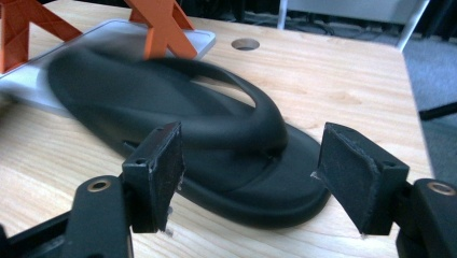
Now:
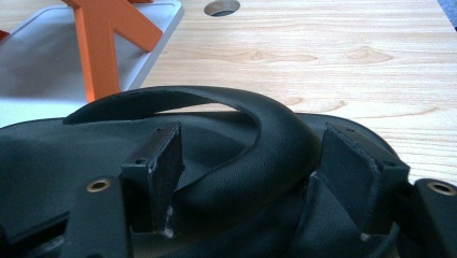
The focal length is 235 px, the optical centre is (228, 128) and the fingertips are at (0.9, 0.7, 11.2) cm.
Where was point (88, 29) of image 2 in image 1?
[153, 42]
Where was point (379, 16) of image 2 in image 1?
[361, 73]
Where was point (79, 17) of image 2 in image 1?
[150, 34]
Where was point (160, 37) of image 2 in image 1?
[194, 56]
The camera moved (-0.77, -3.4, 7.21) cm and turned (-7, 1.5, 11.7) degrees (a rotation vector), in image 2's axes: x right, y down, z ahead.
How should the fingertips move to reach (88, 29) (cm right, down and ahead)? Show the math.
Match in image 1: (153, 42)
Lens distortion: small
Without the rotation = (153, 42) rotated by (7, -1.5, -11.7) degrees = (122, 26)
Disparity in x = 122 - 88 = 34 px
Pixels from centre = 122 - 228 = -106 px
Depth = (focal length · move right - pixels from centre · move ahead) / disparity = (235 · (-0.77) - (-106) · 7.21) / 34 = (-180.95 - (-764.26)) / 34 = 583.31 / 34 = 17.2 cm
Right of the camera = (x - centre x) · depth / focal length = (88 - 228) · 17.2 / 235 = -10.2 cm
Down from the camera = (y - centre y) · depth / focal length = (29 - 128) · 17.2 / 235 = -7.2 cm
Offset = (right, down, depth) - fingertips = (-10.2, -7.2, 17.2) - (0.9, 0.7, 11.2) = (-11.1, -7.9, 6.0) cm
Between the fingers? no
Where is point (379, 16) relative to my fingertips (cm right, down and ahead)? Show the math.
Match in image 1: (361, 73)
Lens distortion: small
Without the rotation = (361, 73) rotated by (7, -1.5, -11.7) degrees = (341, 16)
Disparity in x = 341 - 379 = -38 px
Pixels from centre = 341 - 228 = 113 px
Depth = (focal length · move right - pixels from centre · move ahead) / disparity = (235 · (-0.77) - 113 · 7.21) / (-38) = (-180.95 - 814.73) / (-38) = -995.68 / (-38) = 26.2 cm
Right of the camera ≈ 17.1 cm
Down from the camera ≈ -12.7 cm
Offset = (right, down, depth) - fingertips = (17.1, -12.7, 26.2) - (0.9, 0.7, 11.2) = (16.2, -13.4, 15.0) cm
Between the fingers? no
